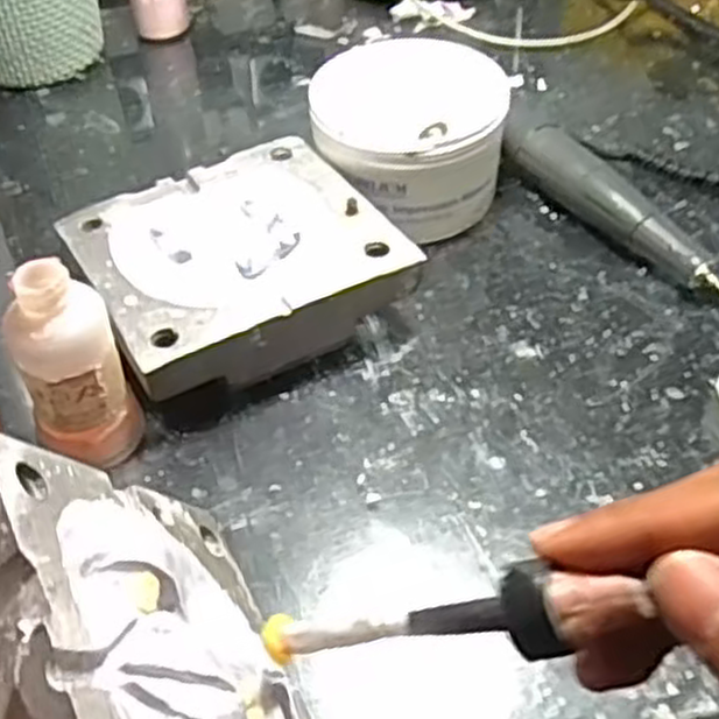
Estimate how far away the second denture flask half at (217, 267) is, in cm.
40.9
